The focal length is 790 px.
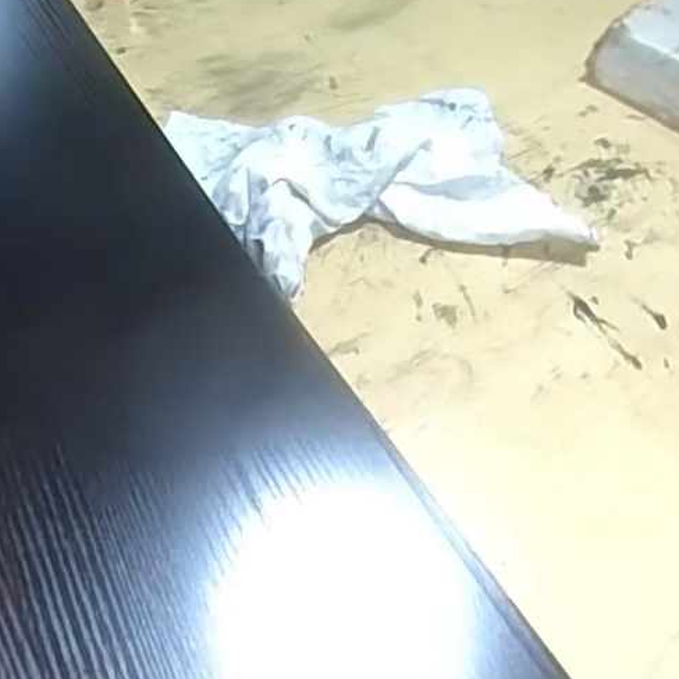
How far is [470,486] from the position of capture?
1.622 ft

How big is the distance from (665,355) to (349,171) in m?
0.240

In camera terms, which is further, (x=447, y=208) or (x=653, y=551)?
(x=447, y=208)

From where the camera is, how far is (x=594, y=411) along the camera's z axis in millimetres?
529

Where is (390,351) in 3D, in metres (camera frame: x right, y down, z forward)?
(0.031, 0.005, 0.533)

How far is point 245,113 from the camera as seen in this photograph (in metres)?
0.649

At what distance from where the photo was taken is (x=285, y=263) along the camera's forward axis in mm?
489

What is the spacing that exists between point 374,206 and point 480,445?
18.5cm

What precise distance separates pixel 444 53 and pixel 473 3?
3.48 inches

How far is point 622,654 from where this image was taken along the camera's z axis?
459mm

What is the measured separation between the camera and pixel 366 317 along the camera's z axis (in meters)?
0.547

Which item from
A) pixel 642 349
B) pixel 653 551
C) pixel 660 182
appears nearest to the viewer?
pixel 653 551

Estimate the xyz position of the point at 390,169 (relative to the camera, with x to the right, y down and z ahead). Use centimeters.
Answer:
(3.5, -12.3, 56.0)

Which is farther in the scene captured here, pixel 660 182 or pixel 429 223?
pixel 660 182

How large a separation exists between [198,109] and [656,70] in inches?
14.72

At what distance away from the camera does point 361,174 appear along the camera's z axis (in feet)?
1.835

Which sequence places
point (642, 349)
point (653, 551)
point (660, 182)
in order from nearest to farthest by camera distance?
point (653, 551), point (642, 349), point (660, 182)

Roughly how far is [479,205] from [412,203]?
0.152ft

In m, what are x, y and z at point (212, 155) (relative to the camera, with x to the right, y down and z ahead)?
(-0.103, -0.150, 0.620)

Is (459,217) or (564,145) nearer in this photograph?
(459,217)

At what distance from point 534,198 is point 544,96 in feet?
0.553

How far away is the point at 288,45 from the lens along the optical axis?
2.277 ft

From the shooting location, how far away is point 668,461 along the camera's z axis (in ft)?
1.695
